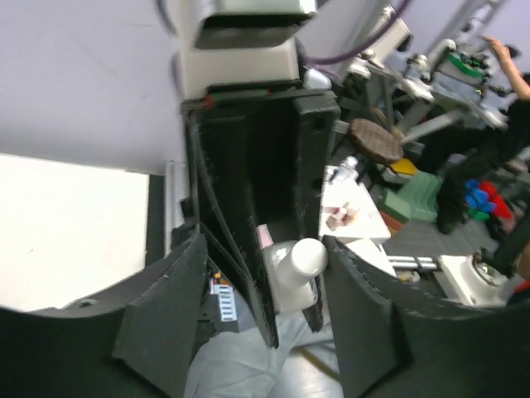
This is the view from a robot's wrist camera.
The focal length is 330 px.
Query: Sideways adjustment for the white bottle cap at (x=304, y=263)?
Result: Right 1.8 centimetres.
